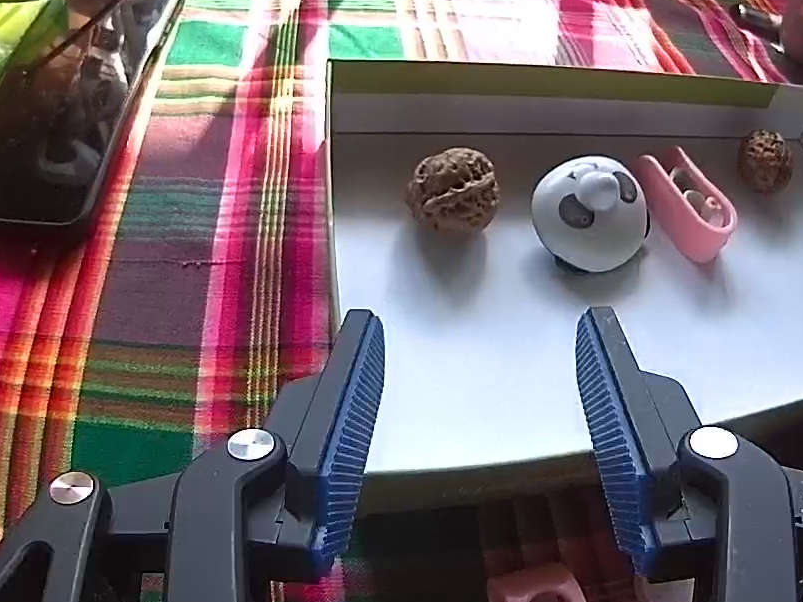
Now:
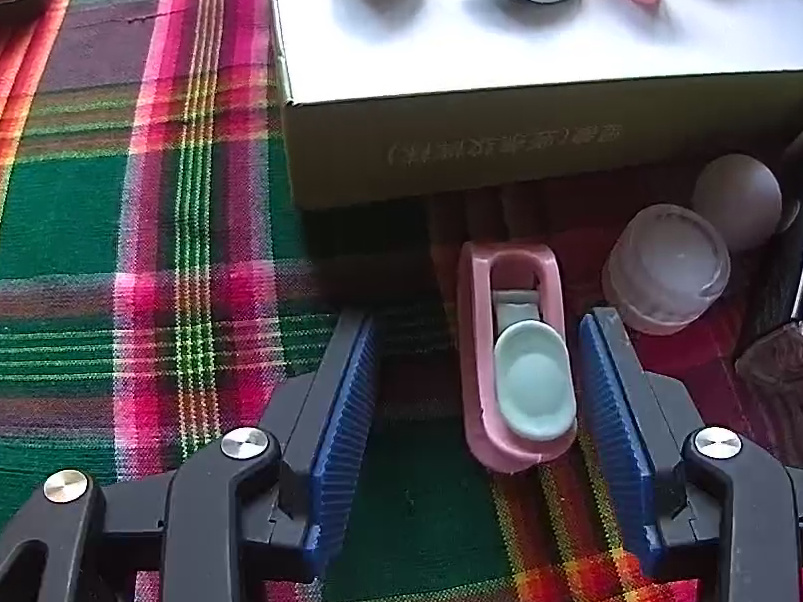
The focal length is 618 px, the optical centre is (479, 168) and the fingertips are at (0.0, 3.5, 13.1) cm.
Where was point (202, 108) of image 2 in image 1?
[265, 391]
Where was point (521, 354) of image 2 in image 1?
out of view
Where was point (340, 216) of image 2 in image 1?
[396, 519]
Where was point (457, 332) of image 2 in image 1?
out of view
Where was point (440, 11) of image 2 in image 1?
[501, 281]
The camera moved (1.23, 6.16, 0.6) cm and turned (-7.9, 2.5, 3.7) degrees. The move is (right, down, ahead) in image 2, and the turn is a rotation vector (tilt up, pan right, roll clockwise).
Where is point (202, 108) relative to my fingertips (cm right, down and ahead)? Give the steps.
Match in image 1: (265, 391)
Lens distortion: too large to triangulate
Estimated depth ≈ 15.9 cm
Right of the camera ≈ -7.7 cm
Down from the camera ≈ -1.7 cm
Offset = (right, down, depth) - fingertips = (-7.7, -1.7, 15.9) - (0.0, 3.5, 13.1) = (-7.7, -5.2, 2.8) cm
Is that point where the fingertips would close? no
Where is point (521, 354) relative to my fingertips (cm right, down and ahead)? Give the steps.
Match in image 1: out of view, so can't triangulate
Estimated depth ≈ 11.1 cm
Right of the camera = (x - centre x) × depth / focal length = (521 - 479) × 11.1 / 618 = 0.8 cm
Down from the camera = (y - centre y) × depth / focal length = (354 - 168) × 11.1 / 618 = 3.3 cm
Offset = (right, down, depth) - fingertips = (0.8, 3.3, 11.1) - (0.0, 3.5, 13.1) = (0.8, -0.2, -2.0) cm
Is that point where the fingertips would close? yes
